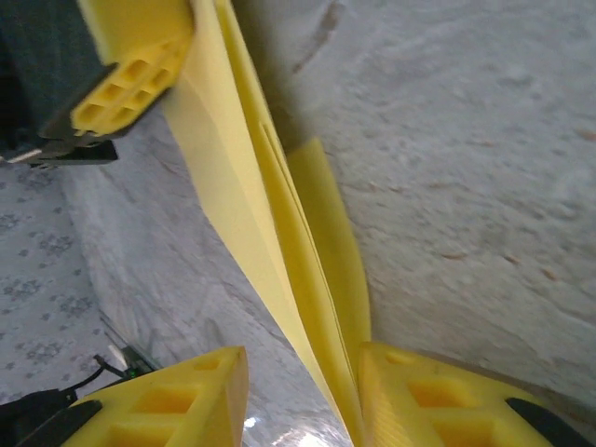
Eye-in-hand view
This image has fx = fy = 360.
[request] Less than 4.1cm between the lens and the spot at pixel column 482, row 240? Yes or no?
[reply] No.
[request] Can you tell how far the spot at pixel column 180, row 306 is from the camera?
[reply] 26.1cm.
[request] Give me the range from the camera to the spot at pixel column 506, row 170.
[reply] 7.0cm.
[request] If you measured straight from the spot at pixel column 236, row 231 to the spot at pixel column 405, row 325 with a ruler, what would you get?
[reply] 7.9cm.
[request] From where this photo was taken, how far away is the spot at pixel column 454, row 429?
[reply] 5.8cm.
